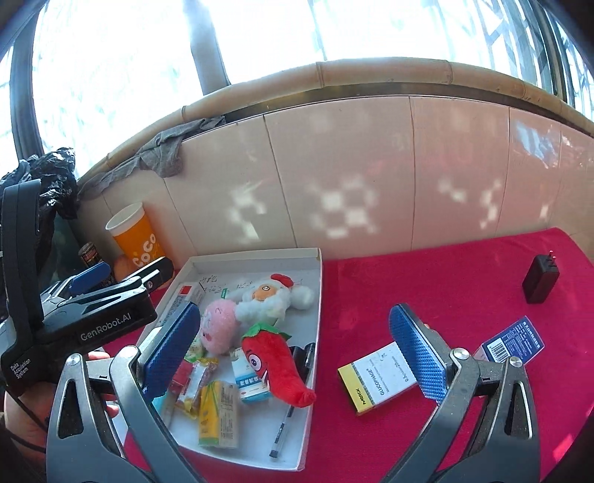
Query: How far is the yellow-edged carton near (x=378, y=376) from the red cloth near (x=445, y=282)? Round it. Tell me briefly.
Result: About 19 centimetres apart.
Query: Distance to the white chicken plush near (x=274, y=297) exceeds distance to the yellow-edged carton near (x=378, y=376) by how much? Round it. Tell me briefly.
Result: Estimated 7 centimetres.
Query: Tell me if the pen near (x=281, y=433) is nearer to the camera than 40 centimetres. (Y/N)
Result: Y
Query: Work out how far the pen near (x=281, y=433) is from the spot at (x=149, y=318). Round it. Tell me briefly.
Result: Approximately 18 centimetres.
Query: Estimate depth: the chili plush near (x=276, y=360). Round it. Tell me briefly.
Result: I'd estimate 19 centimetres.
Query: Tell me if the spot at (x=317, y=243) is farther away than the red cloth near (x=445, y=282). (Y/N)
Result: Y
